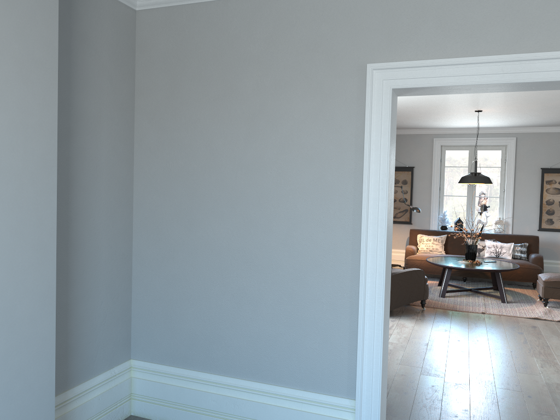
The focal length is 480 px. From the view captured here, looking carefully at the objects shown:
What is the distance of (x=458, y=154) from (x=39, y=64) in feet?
27.7

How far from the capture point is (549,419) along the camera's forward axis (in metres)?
3.30

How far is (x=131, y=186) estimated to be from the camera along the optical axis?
3181 millimetres

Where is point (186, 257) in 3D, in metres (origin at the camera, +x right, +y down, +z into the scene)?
(-0.59, 0.32, 3.07)

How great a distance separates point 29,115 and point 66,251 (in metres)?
0.88

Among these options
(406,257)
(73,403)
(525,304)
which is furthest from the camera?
(406,257)

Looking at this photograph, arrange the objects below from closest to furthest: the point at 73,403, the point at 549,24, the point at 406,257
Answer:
the point at 549,24, the point at 73,403, the point at 406,257

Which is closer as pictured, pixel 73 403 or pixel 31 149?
pixel 31 149

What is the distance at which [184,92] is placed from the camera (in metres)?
3.05

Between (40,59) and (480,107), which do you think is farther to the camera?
(480,107)

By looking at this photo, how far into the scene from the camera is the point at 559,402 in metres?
3.58

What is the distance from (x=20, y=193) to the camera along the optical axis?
207 centimetres

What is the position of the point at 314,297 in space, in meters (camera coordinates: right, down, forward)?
(0.20, 0.52, 2.78)

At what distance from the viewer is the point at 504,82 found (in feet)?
7.81

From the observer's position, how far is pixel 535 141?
877 cm

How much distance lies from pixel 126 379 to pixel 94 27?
2.19m

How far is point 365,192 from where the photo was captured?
2.61 metres

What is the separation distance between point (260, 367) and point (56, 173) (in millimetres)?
1590

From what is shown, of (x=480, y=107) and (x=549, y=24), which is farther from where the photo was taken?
(x=480, y=107)

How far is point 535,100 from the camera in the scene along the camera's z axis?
6.28 metres

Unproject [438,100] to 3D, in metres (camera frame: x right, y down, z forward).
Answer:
(2.10, -1.41, 6.42)

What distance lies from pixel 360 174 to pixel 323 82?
562 millimetres

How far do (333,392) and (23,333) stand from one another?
164cm
